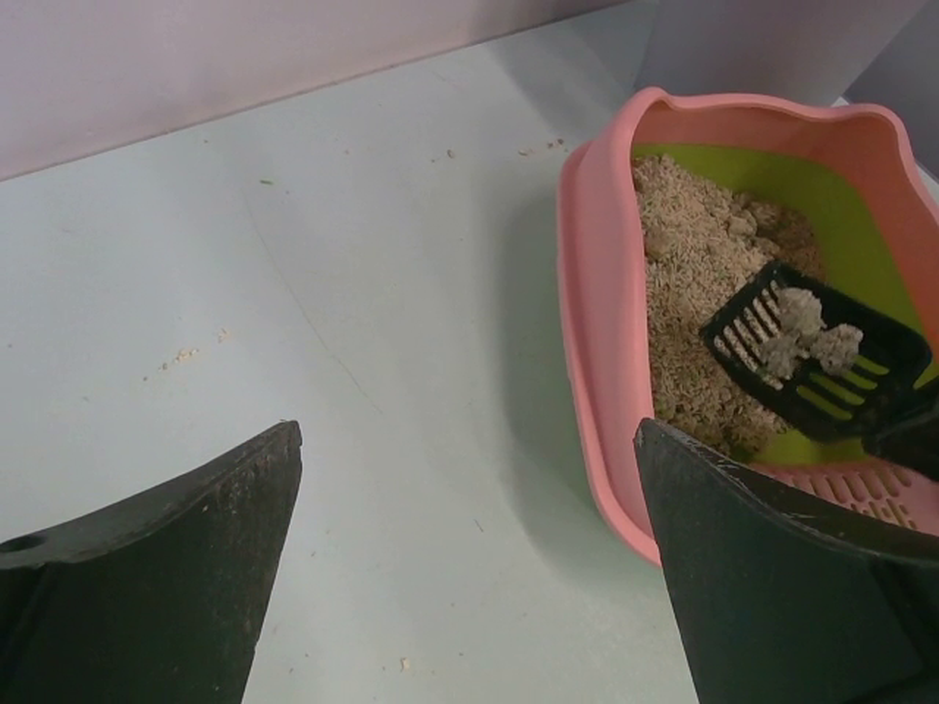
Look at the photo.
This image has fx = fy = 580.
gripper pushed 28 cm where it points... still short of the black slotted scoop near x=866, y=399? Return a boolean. False
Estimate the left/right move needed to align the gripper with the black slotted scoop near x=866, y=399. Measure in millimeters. Right by 246 mm.
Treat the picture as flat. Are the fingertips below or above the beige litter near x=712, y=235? Below.
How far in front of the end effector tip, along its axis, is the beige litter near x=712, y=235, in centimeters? 31.8 cm.
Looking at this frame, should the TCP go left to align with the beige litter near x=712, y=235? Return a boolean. False
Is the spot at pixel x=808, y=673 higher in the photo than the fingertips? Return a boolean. False.
